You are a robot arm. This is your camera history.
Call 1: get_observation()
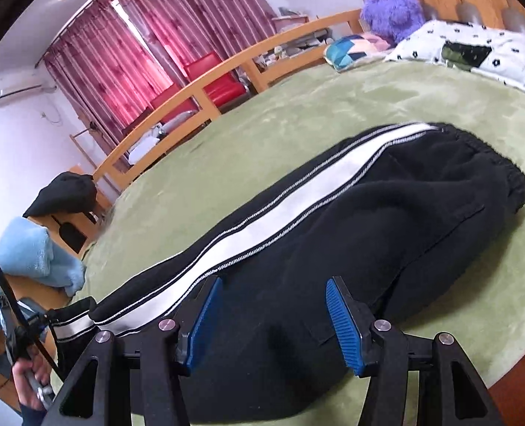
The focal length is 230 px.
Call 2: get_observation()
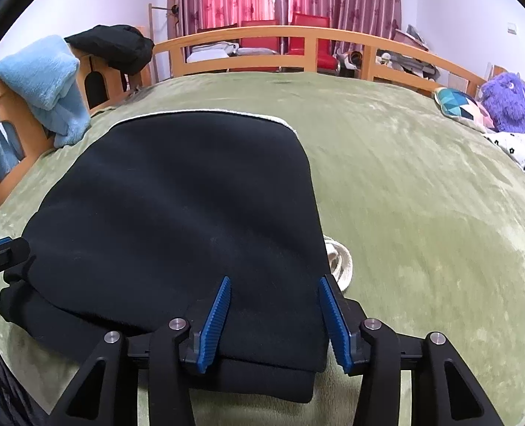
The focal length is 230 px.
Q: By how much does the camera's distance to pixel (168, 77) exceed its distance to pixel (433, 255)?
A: ~180.8 centimetres.
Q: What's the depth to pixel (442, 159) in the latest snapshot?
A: ~34.9 centimetres.
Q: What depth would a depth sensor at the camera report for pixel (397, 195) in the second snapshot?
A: ~26.3 centimetres.
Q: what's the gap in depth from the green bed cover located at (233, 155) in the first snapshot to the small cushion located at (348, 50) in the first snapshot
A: ~10.7 centimetres.
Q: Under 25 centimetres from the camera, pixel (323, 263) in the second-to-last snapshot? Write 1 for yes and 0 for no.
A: 1
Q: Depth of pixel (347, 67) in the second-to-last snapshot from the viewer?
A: ~73.4 centimetres.
